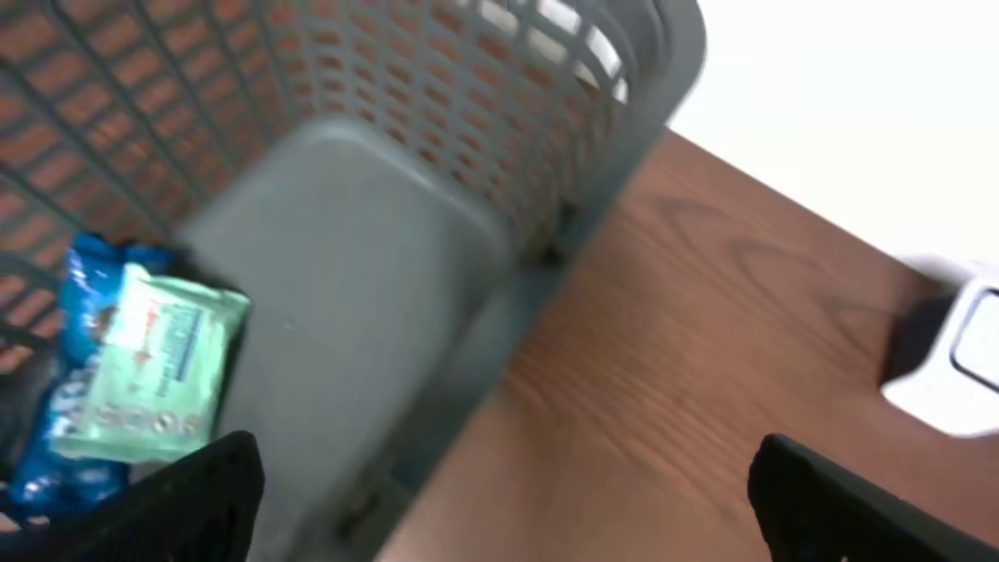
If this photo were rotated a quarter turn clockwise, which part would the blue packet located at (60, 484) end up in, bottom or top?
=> Top
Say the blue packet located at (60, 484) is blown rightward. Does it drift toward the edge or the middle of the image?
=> The middle
